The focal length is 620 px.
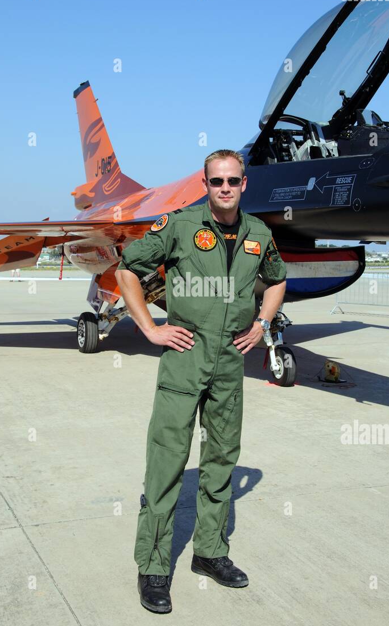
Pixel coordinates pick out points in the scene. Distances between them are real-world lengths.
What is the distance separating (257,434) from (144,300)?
9.09 feet

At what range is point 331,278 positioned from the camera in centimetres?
827

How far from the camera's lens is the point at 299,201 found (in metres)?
6.46

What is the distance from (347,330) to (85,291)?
669 inches

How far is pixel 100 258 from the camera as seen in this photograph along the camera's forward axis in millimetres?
10731

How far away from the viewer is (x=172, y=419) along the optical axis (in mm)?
2911

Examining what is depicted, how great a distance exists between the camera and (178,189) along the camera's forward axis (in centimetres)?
938

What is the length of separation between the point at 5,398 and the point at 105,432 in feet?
5.99

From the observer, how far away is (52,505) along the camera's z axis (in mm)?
3873

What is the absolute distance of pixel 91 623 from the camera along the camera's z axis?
2.62 metres

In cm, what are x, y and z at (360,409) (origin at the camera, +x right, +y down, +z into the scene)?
(171, 100, 636)

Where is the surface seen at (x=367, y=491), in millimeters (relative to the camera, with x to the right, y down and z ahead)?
(1164, 1206, 4152)

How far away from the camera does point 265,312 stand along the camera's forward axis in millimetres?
3274

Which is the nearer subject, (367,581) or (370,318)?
(367,581)

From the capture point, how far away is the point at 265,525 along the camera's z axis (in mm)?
3619

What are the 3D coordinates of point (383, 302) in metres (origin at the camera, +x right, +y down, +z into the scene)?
(6.59, -0.37, 21.45)

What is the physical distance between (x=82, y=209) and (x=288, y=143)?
7.78 meters

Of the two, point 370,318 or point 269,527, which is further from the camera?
point 370,318

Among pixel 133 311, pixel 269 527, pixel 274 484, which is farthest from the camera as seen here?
pixel 274 484

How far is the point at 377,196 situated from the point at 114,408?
10.7 ft

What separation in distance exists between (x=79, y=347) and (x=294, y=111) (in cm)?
525

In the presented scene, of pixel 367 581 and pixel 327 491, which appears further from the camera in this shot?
pixel 327 491

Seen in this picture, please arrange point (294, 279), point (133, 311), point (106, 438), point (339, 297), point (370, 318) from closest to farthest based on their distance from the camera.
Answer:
1. point (133, 311)
2. point (106, 438)
3. point (294, 279)
4. point (370, 318)
5. point (339, 297)
